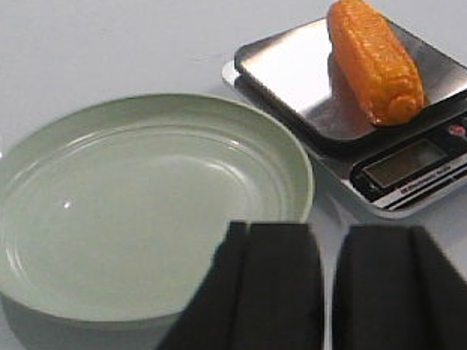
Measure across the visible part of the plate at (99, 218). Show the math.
True size ~ 19.1 cm
Opposite edges: (6, 295), (258, 110)
Size in the image = sqrt((258 - 6)**2 + (295 - 110)**2) = 313 px
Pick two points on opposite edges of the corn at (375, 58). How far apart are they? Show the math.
True size ~ 4.3 cm
Opposite edges: (345, 75), (402, 45)
Size in the image = sqrt((402 - 345)**2 + (75 - 45)**2) = 64 px
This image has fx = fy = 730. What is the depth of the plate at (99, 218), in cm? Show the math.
Distance = focal length * true size / size in the image = 730 * 19.1 / 313 = 44.5 cm
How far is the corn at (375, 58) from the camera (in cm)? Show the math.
Distance = focal length * true size / size in the image = 730 * 4.3 / 64 = 49.0 cm
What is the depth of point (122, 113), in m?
0.513
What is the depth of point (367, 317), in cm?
9.0
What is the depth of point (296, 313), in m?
0.089
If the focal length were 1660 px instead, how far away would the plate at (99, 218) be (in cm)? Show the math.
Distance = focal length * true size / size in the image = 1660 * 19.1 / 313 = 101.3 cm
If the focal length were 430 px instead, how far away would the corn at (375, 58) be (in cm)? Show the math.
Distance = focal length * true size / size in the image = 430 * 4.3 / 64 = 28.9 cm
